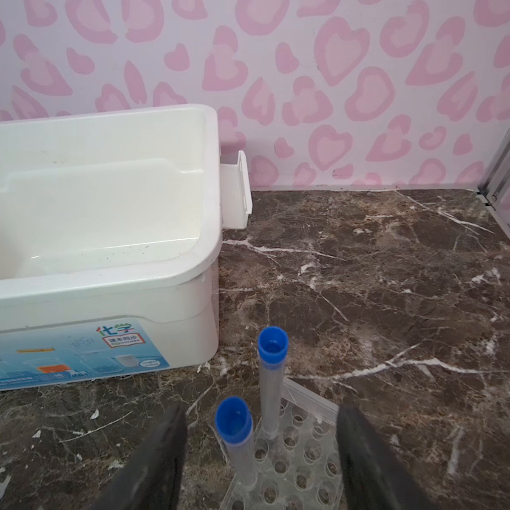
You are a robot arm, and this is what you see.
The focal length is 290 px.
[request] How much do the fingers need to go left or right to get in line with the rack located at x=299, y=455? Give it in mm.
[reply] It's 36 mm right.
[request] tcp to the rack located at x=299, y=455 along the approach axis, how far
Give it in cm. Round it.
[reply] Around 8 cm forward.
